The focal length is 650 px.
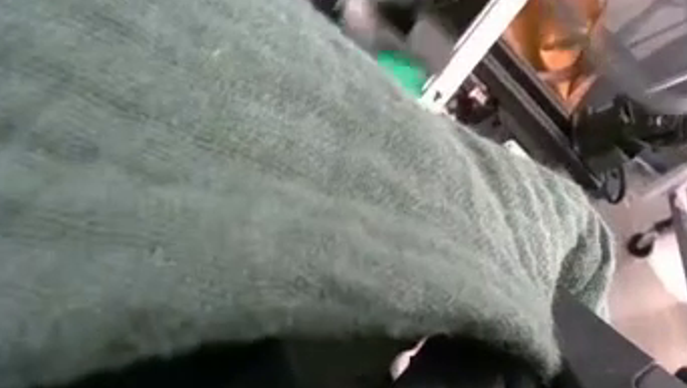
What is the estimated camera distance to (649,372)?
6.7cm

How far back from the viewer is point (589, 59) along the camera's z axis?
4.074ft

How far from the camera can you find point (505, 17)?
0.549 m

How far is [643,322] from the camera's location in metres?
2.802

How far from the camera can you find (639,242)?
3.012 meters

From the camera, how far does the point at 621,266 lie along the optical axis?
2.880m

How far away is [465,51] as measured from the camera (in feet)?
1.797
